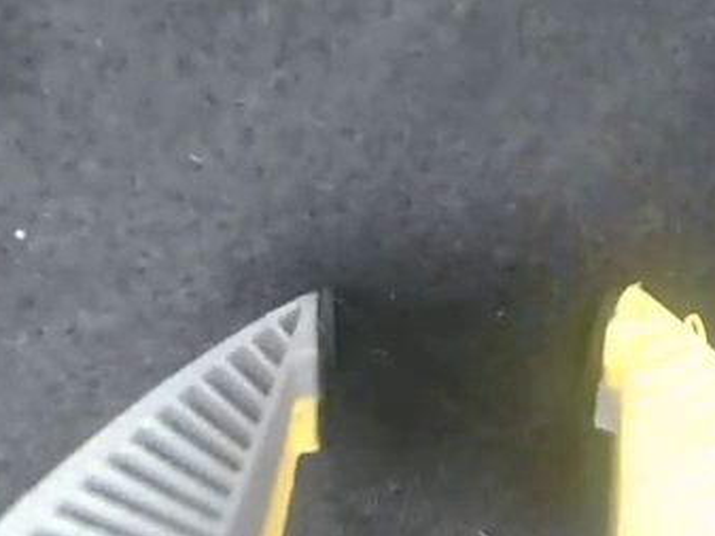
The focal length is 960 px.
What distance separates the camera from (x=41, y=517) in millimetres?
91

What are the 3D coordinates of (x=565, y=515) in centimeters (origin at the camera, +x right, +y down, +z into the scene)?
(3.0, 3.5, 14.0)

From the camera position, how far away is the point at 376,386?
13.3 cm

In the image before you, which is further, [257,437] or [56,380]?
[56,380]

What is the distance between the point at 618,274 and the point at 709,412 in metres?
0.03

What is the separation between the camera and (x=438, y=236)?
12.4cm

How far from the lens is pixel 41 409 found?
13.4cm

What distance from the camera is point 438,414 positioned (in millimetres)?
135

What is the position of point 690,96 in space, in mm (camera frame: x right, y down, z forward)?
(41, -21, 115)

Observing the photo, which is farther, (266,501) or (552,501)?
(552,501)

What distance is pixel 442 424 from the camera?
0.14 m

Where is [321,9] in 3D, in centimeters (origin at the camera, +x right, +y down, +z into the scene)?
(-0.4, -3.1, 11.3)

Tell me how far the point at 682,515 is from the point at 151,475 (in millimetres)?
49

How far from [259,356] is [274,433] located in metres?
0.01

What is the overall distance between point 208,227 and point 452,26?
0.132ft

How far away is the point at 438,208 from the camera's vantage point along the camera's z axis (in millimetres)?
122

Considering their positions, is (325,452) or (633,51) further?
(325,452)

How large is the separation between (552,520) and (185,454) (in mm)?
64

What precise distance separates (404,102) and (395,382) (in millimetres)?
39

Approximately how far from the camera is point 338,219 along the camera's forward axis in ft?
0.41

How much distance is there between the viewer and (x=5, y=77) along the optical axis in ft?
0.39
